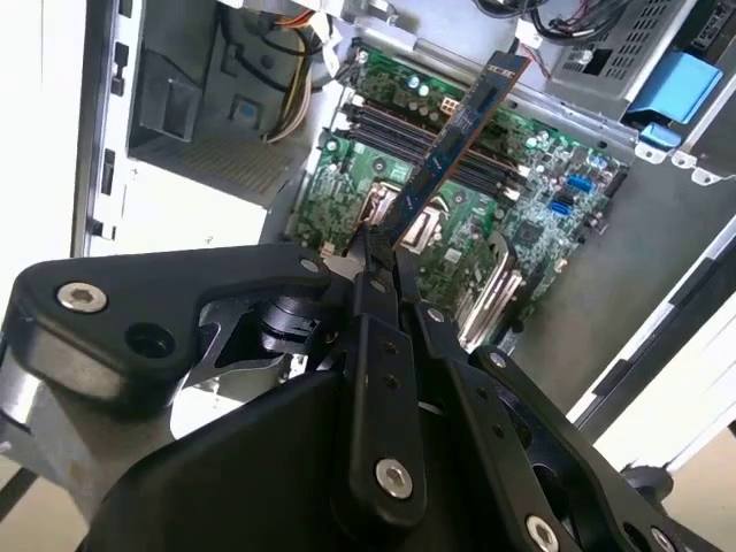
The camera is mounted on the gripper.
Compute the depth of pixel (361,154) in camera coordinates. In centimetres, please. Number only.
38.4

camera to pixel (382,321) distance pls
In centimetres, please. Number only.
10.0

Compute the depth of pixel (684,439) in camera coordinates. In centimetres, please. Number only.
53.1

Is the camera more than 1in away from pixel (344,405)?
yes

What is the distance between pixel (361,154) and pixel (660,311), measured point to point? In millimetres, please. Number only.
246

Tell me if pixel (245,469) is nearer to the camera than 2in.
no

